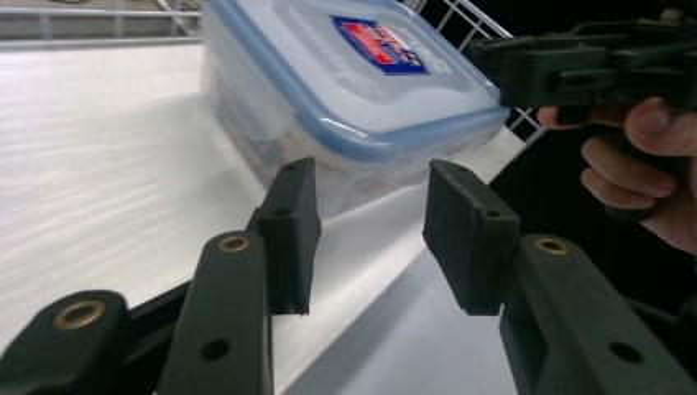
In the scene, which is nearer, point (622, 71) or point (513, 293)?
point (513, 293)

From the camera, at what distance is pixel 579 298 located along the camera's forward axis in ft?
0.195

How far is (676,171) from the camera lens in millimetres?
198

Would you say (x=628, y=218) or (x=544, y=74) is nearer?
(x=544, y=74)

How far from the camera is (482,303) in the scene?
0.280 feet

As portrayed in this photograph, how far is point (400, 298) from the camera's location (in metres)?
0.393

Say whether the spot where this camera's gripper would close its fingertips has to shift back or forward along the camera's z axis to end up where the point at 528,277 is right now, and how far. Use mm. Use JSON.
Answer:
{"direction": "back", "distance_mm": 42}

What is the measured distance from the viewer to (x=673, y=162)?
0.197m

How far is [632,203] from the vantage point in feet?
0.690

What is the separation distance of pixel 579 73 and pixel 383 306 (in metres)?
0.288

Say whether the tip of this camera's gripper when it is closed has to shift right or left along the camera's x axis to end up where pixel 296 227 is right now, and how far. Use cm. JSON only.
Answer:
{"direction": "left", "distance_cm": 2.2}

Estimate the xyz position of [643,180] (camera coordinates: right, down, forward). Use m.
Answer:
(0.165, -0.010, 0.199)

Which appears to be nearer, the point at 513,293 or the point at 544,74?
the point at 513,293

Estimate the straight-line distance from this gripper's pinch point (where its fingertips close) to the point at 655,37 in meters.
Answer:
0.182

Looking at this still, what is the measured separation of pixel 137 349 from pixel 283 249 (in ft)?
0.109

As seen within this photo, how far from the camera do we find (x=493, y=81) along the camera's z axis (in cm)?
20.5

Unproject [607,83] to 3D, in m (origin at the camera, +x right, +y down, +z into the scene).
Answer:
(0.112, -0.050, 0.153)

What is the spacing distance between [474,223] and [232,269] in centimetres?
5.2

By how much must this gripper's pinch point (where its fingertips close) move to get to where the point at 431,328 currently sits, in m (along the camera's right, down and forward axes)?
(0.080, 0.140, 0.276)

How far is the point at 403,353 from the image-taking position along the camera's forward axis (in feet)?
1.157

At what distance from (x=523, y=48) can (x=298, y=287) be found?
177 millimetres

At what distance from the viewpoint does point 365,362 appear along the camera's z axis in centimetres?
32.9

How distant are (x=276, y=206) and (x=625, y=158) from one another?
21.4 centimetres

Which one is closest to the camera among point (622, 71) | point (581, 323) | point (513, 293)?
point (581, 323)

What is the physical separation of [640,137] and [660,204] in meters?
0.072

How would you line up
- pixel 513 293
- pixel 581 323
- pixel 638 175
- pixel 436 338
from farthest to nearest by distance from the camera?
pixel 436 338
pixel 638 175
pixel 513 293
pixel 581 323

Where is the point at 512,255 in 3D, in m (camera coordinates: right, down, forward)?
(0.036, 0.013, 0.079)
